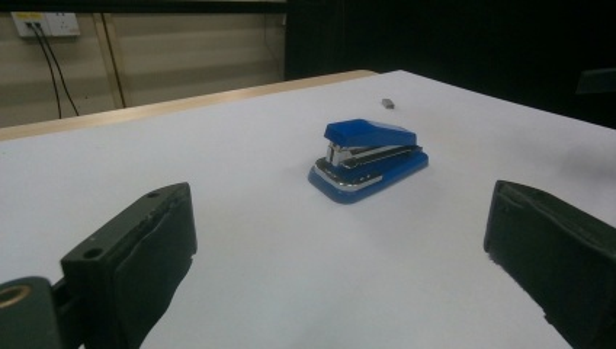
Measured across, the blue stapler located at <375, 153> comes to 0.070 meters.
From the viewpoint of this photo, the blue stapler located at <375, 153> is 0.301 meters away.
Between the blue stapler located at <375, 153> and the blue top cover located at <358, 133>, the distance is 0.041 meters.
